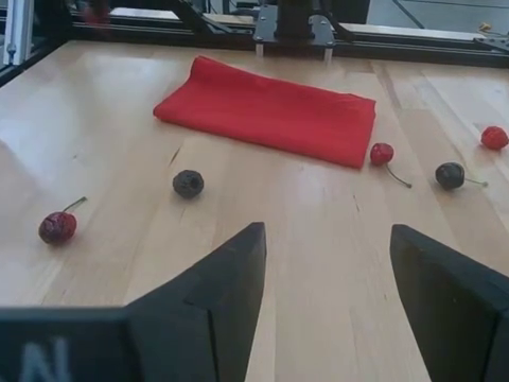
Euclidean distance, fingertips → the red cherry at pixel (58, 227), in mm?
216 mm
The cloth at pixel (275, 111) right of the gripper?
No
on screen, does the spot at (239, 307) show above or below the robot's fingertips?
Below
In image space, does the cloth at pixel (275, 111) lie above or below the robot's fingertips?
Above
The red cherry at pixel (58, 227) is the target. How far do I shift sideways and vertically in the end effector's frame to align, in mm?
Left by 175 mm, down by 50 mm
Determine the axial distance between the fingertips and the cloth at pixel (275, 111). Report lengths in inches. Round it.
12 in
